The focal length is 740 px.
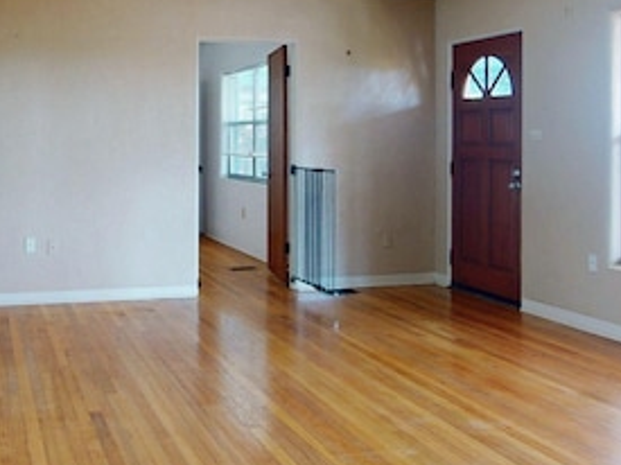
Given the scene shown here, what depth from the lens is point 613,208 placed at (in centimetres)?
516

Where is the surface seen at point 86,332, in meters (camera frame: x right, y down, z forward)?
(-1.47, 0.65, 4.80)

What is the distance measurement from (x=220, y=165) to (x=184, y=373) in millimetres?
5552

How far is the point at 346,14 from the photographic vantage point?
20.9 ft

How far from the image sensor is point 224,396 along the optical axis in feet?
12.4

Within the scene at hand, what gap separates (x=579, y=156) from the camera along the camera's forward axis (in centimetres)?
537

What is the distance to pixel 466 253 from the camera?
664 centimetres

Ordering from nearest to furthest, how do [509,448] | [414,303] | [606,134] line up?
[509,448] → [606,134] → [414,303]

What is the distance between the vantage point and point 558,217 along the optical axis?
5598 mm

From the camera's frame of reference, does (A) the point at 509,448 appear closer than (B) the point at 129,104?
Yes

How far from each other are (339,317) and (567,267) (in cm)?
161

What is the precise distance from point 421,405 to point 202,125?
6.71 m

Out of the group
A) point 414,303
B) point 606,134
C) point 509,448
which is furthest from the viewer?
point 414,303

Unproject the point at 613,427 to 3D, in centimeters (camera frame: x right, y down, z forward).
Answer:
(129, 83, 363)

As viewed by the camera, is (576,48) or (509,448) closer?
(509,448)

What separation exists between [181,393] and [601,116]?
3303 mm

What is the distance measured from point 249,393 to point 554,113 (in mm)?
3132

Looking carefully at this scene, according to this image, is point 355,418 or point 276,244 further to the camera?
point 276,244

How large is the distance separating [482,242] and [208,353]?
9.36 ft

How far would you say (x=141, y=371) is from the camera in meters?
4.08

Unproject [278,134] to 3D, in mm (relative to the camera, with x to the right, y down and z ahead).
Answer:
(-308, -907, 6714)

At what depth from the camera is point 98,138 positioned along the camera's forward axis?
5577 mm

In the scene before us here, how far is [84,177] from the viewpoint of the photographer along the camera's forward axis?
18.3ft
